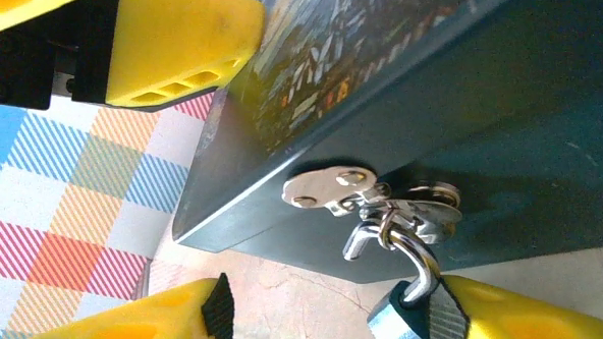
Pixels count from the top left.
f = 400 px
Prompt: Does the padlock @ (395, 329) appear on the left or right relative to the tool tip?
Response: Right.

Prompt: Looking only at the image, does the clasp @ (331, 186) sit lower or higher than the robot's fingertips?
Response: Higher.

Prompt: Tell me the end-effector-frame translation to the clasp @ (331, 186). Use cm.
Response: 0.0 centimeters to the right; 3.2 centimeters up; 0.4 centimeters back.

